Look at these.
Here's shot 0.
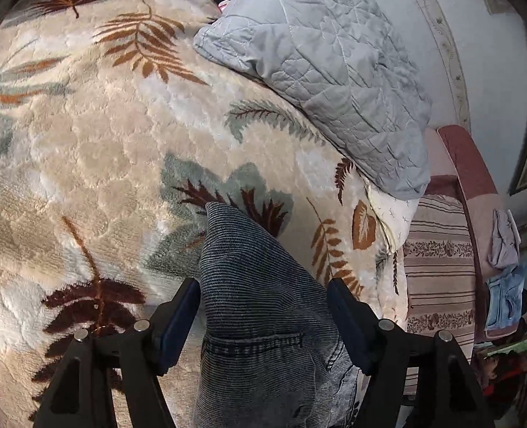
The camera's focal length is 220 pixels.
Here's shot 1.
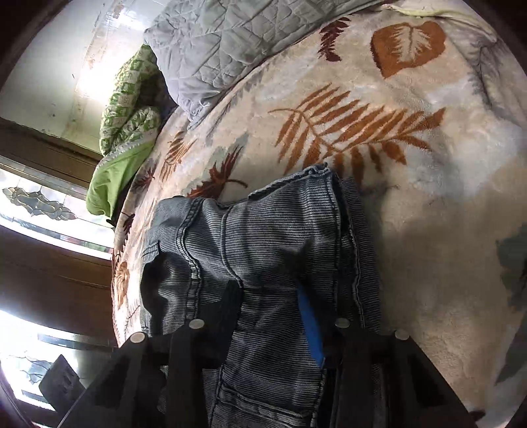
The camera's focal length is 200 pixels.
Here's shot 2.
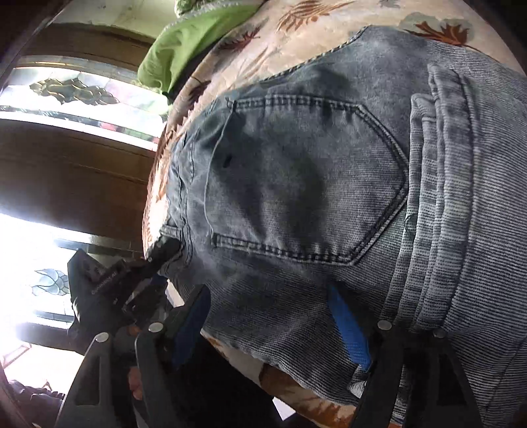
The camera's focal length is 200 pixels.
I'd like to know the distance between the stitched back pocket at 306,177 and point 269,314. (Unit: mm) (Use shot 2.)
I get 85 mm.
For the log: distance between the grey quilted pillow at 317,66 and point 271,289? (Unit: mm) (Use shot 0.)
My estimate is 300 mm.
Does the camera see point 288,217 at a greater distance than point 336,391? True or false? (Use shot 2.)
true
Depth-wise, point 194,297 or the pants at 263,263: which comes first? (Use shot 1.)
Pretty sure it's the pants at 263,263.
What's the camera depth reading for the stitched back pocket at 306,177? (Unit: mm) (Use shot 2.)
114 mm.
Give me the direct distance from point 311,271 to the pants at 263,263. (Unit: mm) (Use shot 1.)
Just about 28 mm.
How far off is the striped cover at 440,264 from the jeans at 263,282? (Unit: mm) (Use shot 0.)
About 786 mm.
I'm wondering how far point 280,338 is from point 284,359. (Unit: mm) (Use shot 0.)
About 14 mm, straight-line.
